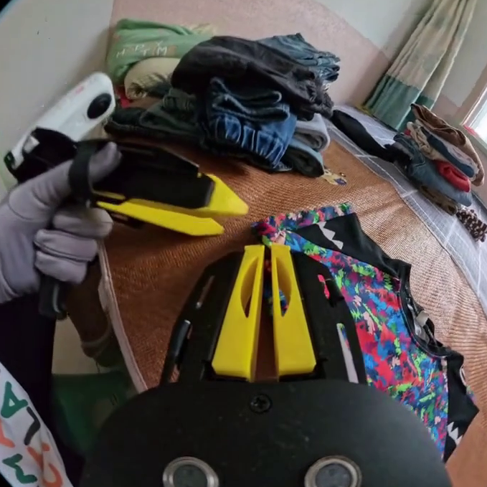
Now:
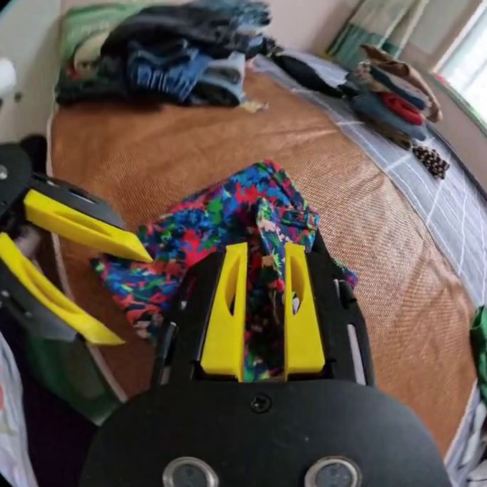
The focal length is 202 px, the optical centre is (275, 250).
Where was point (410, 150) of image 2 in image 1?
[455, 214]
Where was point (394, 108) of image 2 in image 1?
[447, 176]
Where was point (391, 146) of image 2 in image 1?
[441, 213]
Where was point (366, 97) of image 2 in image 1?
[424, 166]
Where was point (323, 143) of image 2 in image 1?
[395, 217]
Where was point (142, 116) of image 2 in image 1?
[225, 178]
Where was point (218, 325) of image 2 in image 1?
moved
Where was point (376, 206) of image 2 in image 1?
[445, 288]
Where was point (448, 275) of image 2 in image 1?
out of view
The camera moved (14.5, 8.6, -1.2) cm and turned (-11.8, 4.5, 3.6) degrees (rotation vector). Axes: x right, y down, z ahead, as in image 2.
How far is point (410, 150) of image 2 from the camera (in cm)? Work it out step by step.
Same point in image 1: (455, 214)
Lens distortion: too large to triangulate
Estimated depth ≈ 73.2 cm
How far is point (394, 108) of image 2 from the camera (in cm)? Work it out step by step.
Same point in image 1: (447, 176)
Lens distortion: too large to triangulate
Estimated depth ≈ 55.2 cm
